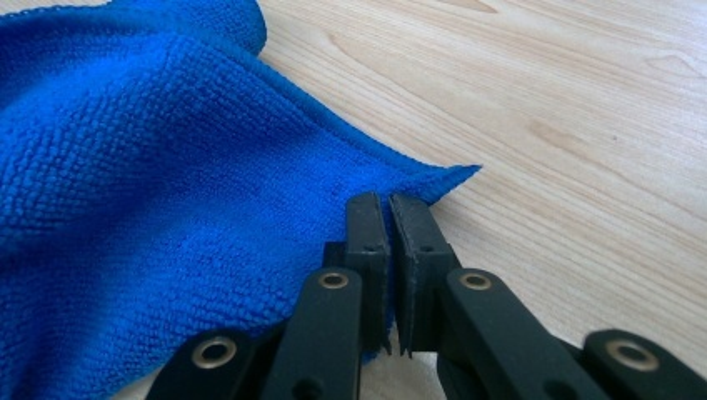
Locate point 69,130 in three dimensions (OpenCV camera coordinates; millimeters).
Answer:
(-64, -15, 81)

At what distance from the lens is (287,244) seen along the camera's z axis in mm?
95

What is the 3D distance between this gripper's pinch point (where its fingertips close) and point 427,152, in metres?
0.04

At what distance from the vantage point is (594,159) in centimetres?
12.8

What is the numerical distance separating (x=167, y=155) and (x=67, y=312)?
0.146 ft

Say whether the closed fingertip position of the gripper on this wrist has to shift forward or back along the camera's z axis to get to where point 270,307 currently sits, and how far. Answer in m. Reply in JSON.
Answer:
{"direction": "back", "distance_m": 0.029}

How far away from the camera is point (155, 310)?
8.4 cm

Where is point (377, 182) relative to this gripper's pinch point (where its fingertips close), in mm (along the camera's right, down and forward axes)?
(-2, -11, -10)

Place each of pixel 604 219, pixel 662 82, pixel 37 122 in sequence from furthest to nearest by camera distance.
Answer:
1. pixel 662 82
2. pixel 604 219
3. pixel 37 122

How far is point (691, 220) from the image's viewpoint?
11.7cm

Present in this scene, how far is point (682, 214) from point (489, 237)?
0.07 meters

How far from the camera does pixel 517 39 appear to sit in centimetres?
15.4

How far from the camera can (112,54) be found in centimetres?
9.6

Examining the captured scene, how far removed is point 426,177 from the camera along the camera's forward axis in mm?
97

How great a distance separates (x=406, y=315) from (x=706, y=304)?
0.10 metres

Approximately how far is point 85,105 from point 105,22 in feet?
0.11

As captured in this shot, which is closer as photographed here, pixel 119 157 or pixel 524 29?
pixel 119 157

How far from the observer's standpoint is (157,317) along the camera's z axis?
0.274 feet

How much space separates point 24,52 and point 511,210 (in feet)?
0.50

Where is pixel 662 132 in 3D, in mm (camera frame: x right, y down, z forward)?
(114, -25, 132)

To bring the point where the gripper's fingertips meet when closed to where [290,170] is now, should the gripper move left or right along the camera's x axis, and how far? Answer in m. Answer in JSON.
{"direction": "left", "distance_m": 0.027}

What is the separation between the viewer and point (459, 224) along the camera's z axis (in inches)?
4.65

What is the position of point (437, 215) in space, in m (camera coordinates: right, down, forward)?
(0.028, 0.005, 0.118)

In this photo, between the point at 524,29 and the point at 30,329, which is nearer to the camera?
the point at 30,329

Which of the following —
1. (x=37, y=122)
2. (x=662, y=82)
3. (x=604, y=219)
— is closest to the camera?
(x=37, y=122)

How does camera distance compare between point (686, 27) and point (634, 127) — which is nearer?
point (634, 127)

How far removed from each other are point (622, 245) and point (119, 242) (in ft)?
0.48
